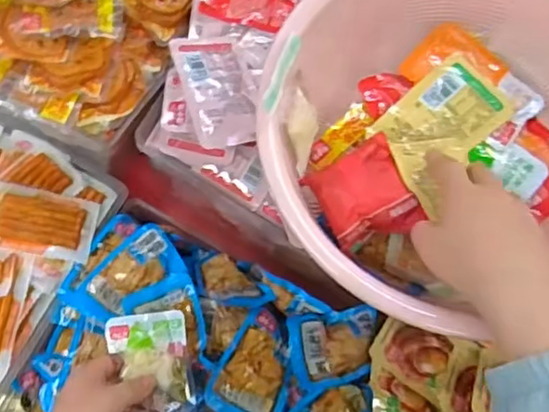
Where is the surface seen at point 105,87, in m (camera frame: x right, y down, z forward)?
(-0.164, -0.114, 0.577)

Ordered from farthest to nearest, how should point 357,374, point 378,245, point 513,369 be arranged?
point 357,374, point 378,245, point 513,369

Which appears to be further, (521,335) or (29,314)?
(29,314)

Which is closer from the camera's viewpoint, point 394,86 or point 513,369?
point 513,369

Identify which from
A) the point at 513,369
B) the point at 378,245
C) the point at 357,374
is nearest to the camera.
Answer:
the point at 513,369

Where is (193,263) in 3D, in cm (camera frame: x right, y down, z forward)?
(-8.4, 5.8, 63.3)

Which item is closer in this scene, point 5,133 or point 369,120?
point 369,120

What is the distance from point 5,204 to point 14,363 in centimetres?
15.7

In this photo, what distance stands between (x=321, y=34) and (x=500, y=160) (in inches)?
7.43

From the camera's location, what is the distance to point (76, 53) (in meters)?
0.58

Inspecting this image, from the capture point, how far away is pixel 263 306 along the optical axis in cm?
61.5

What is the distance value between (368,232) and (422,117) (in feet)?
0.38

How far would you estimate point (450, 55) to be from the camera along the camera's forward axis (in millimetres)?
562

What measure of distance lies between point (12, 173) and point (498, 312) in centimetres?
48.1

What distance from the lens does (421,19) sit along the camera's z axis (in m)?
0.58

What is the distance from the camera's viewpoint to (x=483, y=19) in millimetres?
580

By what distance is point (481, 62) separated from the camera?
0.56m

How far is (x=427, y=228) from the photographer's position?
18.42 inches

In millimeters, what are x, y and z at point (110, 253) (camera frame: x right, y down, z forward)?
(-163, 47, 604)

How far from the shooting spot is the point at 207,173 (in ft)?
1.93

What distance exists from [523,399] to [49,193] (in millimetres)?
471

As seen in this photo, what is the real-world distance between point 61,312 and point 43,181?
13.7 cm

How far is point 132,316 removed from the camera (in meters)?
0.58
